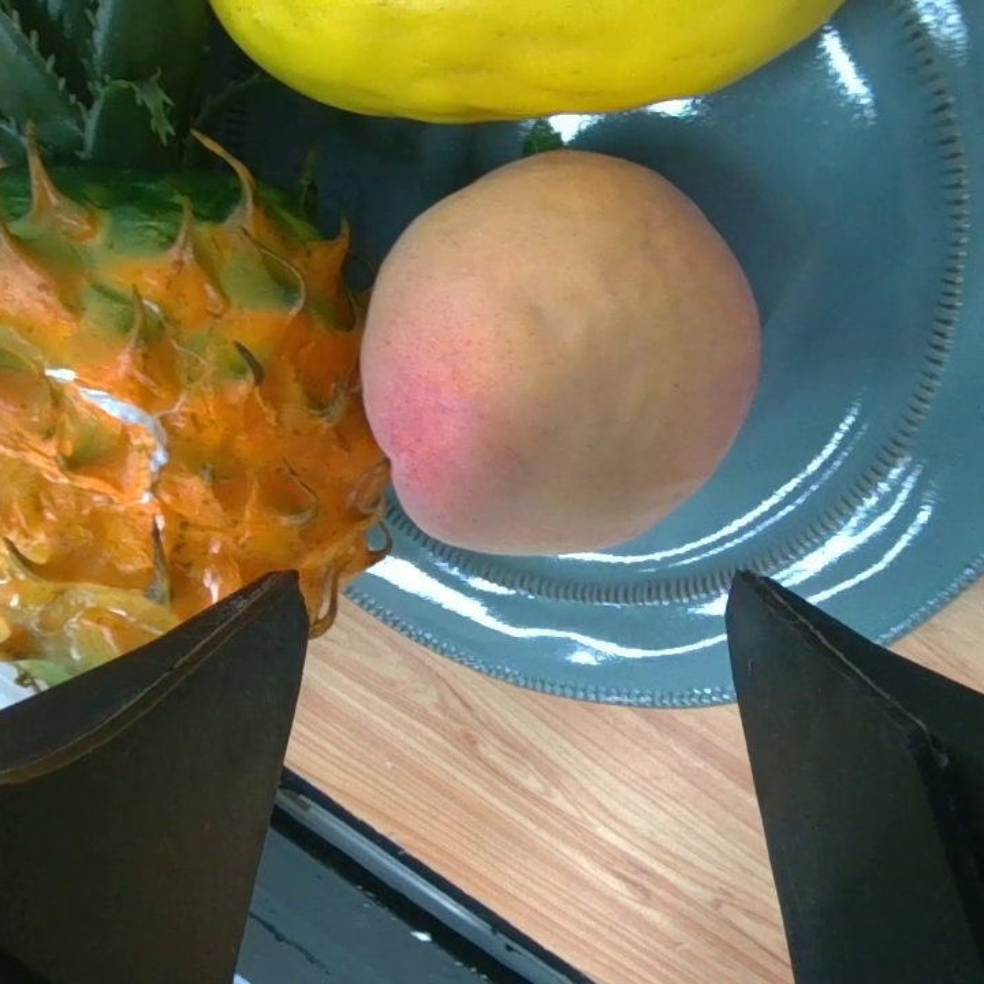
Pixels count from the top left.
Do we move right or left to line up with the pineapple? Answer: left
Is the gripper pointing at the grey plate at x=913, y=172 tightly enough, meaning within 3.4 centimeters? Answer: nope
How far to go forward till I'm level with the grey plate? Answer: 6.3 centimeters
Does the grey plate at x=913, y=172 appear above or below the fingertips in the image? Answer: above
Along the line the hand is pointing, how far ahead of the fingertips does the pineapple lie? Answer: 1.8 centimeters
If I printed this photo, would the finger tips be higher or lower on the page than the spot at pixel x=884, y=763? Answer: higher
